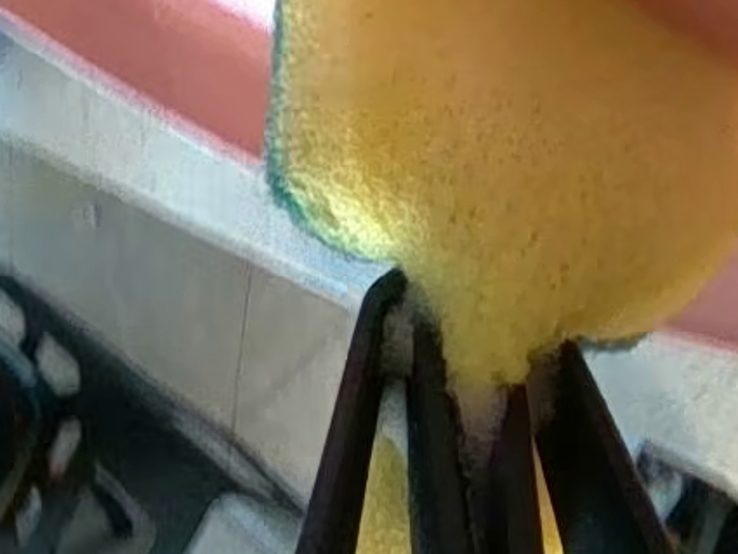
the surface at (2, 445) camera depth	22.3 inches
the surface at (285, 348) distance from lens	68.3 inches
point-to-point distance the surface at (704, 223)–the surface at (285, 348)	64.2 inches
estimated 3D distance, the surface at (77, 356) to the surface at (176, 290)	50.7 inches
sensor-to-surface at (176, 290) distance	73.7 inches
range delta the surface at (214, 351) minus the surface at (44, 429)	49.4 inches
